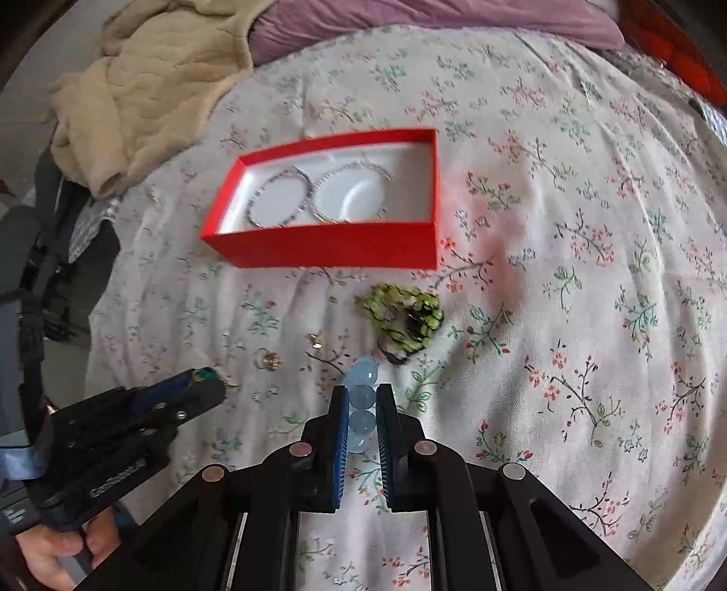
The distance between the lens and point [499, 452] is 14 cm.
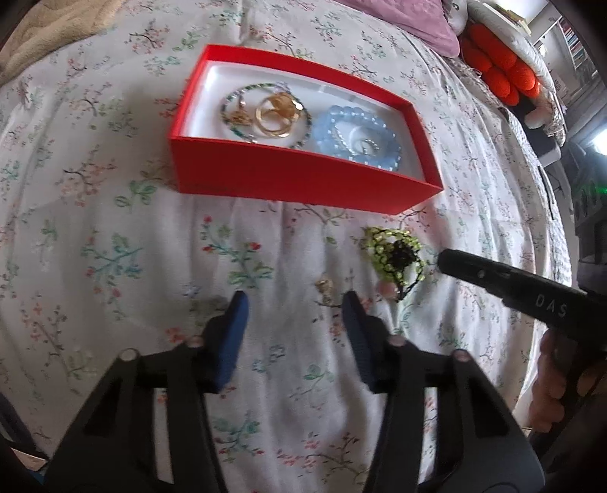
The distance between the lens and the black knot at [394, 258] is 17 cm.
